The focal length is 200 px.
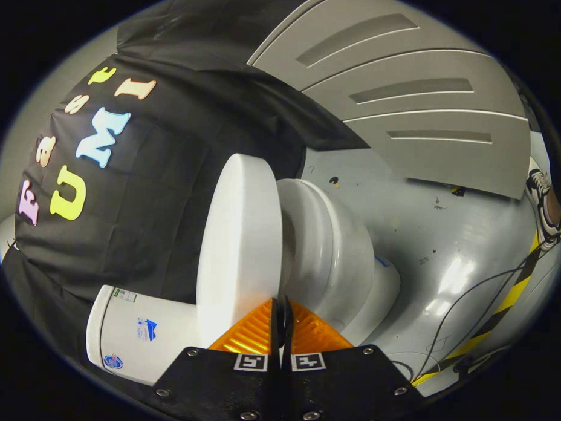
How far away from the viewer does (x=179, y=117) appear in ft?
2.794

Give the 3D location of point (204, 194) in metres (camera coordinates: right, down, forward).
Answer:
(-0.381, -0.094, 0.935)

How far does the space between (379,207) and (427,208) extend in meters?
0.154

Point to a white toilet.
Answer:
[327, 247]

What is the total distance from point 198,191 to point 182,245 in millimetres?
324

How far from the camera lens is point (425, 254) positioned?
0.376 meters

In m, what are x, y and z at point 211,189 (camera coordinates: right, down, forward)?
(-0.343, -0.122, 0.948)

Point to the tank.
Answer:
(136, 334)

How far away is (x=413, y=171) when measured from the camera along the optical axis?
0.382m

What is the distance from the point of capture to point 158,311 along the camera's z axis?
13.60 inches

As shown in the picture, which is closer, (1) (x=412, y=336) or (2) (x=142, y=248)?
(1) (x=412, y=336)

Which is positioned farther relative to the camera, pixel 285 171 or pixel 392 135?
pixel 285 171

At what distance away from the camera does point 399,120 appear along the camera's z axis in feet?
0.772

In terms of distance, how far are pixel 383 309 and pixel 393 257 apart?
163 mm

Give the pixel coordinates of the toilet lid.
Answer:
(239, 241)

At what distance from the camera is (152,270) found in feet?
2.781

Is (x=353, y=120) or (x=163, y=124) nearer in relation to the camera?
(x=353, y=120)

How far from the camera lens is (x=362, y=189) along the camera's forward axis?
623 mm

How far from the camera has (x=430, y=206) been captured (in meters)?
0.408

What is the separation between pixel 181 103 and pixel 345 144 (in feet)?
3.001
